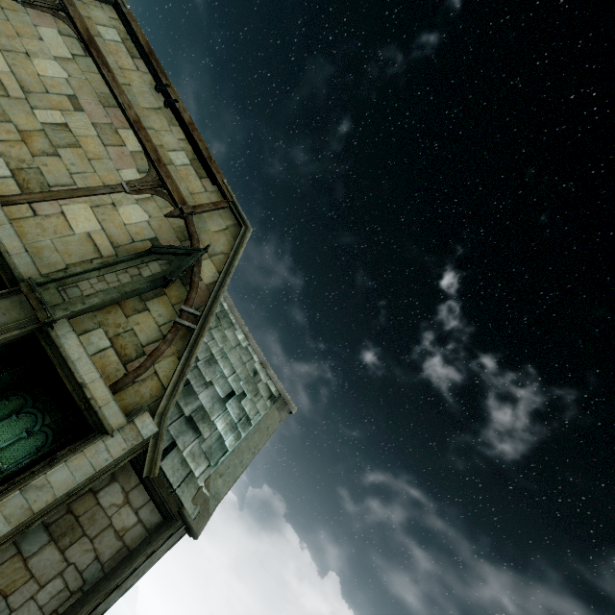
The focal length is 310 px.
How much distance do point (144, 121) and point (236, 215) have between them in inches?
154

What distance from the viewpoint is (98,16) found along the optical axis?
9.80 meters

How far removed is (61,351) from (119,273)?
2.11 meters

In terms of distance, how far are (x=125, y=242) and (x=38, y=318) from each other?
2856mm

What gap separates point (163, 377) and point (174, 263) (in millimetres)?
2987

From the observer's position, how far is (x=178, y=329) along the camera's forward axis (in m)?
8.13

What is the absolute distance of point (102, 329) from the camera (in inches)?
284

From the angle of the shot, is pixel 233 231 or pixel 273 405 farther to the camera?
pixel 273 405

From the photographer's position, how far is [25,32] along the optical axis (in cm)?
825

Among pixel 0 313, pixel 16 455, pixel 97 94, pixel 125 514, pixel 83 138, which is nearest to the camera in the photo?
pixel 0 313

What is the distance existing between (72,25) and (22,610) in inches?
564

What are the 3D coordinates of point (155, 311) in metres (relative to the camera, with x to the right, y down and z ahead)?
(-3.99, 0.11, 8.05)

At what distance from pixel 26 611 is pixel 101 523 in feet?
4.82

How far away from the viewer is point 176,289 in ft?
28.2

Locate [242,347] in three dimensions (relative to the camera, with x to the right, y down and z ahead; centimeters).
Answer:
(-239, 147, 1134)

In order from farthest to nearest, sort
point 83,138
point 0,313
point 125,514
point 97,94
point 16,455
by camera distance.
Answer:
point 16,455, point 97,94, point 83,138, point 125,514, point 0,313

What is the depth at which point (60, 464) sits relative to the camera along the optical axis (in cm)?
588

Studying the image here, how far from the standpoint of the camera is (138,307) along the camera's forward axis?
309 inches

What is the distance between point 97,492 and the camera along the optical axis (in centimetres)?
647

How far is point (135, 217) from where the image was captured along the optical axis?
27.9ft

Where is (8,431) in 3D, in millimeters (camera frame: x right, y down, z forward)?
(-33979, 14126, 34906)

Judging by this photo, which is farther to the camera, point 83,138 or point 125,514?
point 83,138

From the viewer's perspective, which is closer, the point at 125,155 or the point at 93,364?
the point at 93,364
